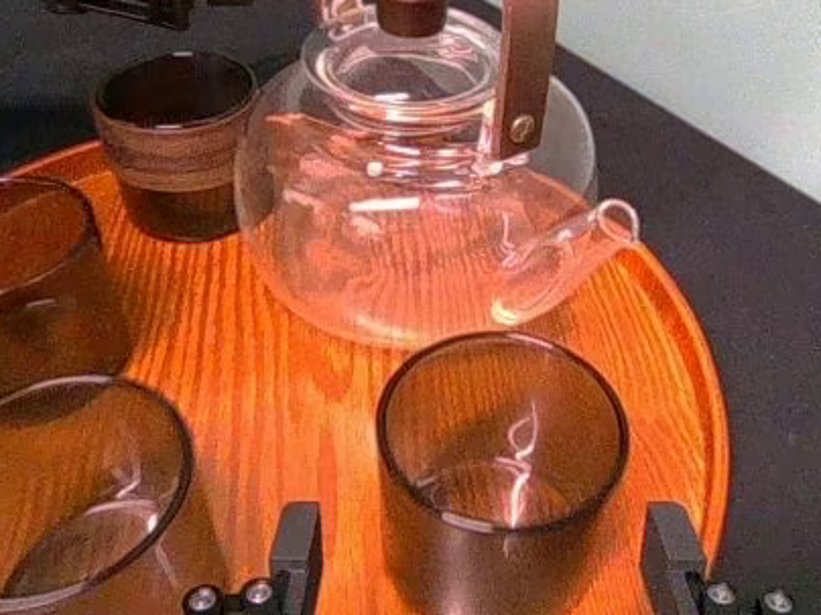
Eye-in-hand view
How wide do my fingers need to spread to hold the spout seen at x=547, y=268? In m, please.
0.020 metres.

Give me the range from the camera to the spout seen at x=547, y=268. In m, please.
0.265 metres.

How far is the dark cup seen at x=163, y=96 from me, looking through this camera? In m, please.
0.362 metres.

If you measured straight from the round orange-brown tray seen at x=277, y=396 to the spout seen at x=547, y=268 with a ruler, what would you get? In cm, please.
10.7 centimetres.

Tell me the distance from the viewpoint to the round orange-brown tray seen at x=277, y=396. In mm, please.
286 millimetres.

